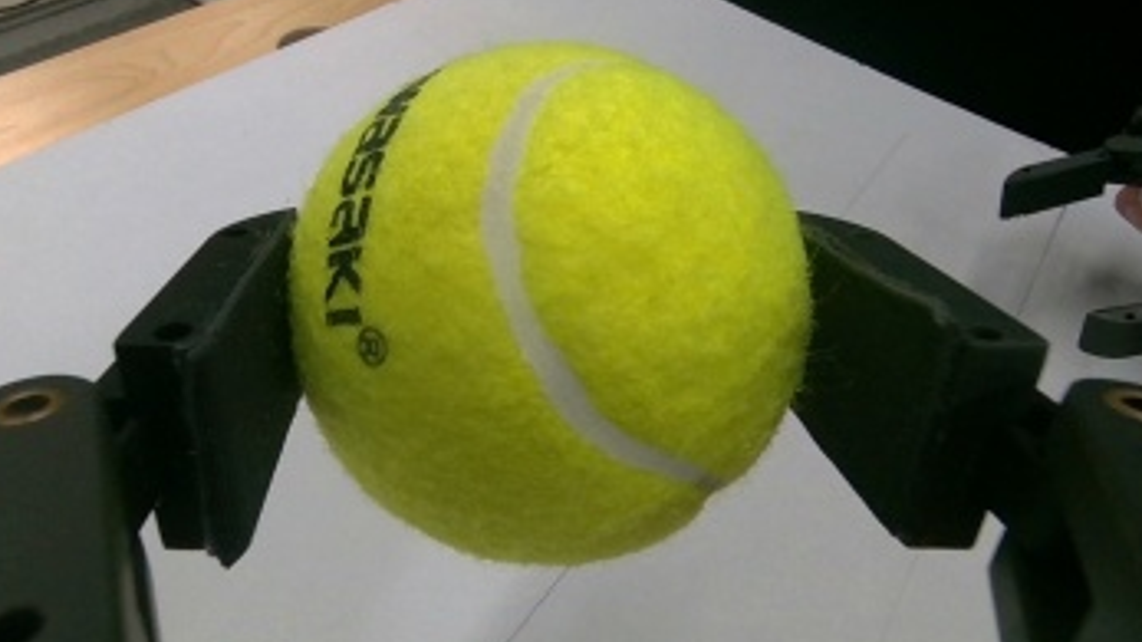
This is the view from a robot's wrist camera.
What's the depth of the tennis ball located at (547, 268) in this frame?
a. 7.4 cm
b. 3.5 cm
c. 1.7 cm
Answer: a
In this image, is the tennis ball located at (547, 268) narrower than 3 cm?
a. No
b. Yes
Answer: a
